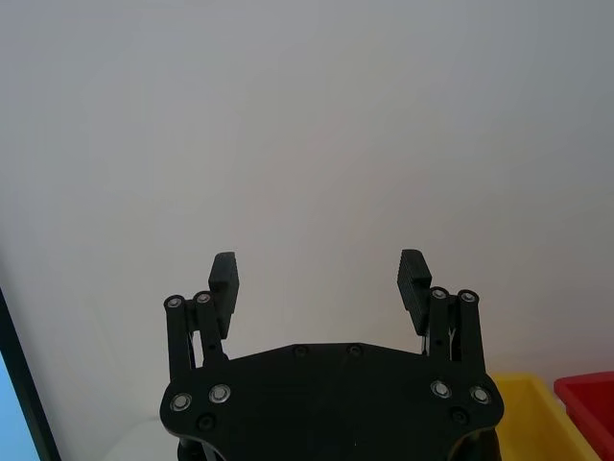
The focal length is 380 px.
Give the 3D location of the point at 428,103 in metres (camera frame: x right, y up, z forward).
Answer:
(0.125, 0.126, 0.392)

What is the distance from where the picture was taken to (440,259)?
444 mm

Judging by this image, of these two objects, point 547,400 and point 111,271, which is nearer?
point 547,400

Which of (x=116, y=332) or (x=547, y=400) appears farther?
(x=116, y=332)

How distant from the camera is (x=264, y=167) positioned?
1.370 feet

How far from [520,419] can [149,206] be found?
18.56 inches

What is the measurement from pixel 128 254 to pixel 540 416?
18.93 inches

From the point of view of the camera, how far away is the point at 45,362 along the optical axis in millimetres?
481

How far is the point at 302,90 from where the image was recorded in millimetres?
393

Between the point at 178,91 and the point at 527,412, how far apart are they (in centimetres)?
50.0

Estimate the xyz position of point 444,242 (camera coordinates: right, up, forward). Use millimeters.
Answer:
(159, -21, 442)

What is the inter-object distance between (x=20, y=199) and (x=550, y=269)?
622 mm

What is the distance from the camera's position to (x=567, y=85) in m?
0.377

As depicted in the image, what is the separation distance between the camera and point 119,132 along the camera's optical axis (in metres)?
0.411

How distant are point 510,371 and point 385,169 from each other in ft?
0.947

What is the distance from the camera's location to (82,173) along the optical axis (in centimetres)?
42.5

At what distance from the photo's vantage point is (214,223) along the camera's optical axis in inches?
17.33

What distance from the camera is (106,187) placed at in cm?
43.0

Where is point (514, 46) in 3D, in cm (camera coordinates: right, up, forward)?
(20.5, 17.7, 37.1)

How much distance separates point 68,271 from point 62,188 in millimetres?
104
